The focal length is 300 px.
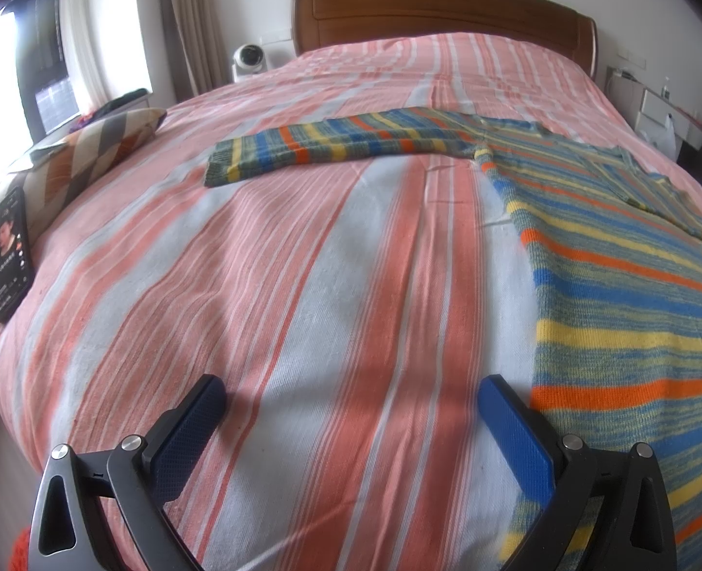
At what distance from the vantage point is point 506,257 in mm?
130

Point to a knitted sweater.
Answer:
(636,287)

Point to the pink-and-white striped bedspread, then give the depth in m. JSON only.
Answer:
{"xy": [306, 287], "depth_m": 0.124}

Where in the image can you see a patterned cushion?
(86,161)

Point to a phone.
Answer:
[8,252]

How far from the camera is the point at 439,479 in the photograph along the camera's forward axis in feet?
0.236

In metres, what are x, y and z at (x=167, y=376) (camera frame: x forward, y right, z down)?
(0.097, -0.072, 0.035)

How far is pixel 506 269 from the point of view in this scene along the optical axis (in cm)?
12.4

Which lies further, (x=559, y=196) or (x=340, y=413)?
(x=559, y=196)

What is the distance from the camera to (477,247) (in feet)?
0.446

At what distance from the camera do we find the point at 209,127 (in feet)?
1.152

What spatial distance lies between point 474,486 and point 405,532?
24 millimetres

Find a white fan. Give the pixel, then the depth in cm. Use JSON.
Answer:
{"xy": [249, 59], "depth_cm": 151.9}

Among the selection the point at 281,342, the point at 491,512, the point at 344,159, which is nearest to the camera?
the point at 491,512

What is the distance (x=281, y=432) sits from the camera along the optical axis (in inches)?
3.35

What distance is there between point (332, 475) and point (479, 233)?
0.129 metres

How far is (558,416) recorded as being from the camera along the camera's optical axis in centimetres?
7.5

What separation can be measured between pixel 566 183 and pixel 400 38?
5.078 ft

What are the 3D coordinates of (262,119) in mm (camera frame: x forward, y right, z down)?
(335, -115, -217)

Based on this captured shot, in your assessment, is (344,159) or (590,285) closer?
(590,285)

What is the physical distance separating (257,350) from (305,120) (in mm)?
296

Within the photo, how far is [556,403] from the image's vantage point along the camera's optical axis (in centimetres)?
7.9
